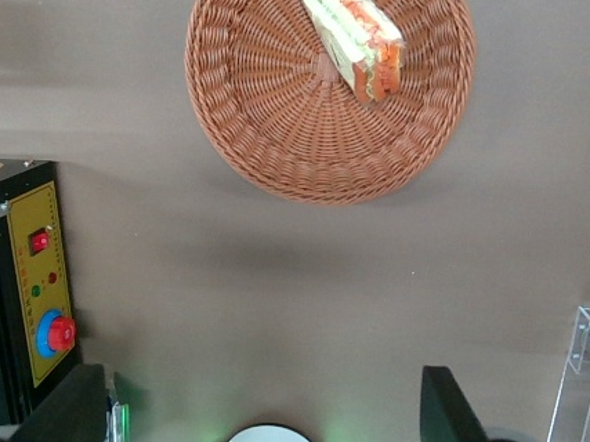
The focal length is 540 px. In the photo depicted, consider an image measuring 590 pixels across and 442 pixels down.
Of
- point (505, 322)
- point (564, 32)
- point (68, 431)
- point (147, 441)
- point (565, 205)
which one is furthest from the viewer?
point (147, 441)

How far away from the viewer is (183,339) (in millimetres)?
730

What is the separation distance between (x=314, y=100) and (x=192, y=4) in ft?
0.56

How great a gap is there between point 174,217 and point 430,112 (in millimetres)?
333

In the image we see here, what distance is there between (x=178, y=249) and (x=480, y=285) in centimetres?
37.9

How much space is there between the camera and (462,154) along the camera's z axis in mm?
605

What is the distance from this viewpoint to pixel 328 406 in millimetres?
739

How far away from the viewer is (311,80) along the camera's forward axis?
1.921ft

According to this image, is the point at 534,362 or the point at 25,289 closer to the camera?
the point at 25,289

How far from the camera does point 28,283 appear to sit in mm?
616

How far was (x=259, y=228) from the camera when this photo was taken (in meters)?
0.67

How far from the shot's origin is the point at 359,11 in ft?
1.57

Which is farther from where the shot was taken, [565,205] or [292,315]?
[292,315]

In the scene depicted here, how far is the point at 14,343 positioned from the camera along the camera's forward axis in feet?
2.00

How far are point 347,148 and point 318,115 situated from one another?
0.05m

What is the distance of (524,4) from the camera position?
546 mm

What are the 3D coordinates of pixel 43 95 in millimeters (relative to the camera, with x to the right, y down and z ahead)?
(-302, -150, 642)

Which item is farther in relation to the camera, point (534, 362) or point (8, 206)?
point (534, 362)

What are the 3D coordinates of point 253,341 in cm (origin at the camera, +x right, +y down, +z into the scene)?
(-5.5, 16.0, 71.9)

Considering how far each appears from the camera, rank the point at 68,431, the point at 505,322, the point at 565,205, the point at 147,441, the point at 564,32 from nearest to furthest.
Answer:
the point at 68,431 → the point at 564,32 → the point at 565,205 → the point at 505,322 → the point at 147,441

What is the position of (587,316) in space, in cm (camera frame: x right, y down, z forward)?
(35.4, 11.6, 64.1)

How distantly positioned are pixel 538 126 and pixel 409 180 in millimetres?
162

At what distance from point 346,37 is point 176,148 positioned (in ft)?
0.87
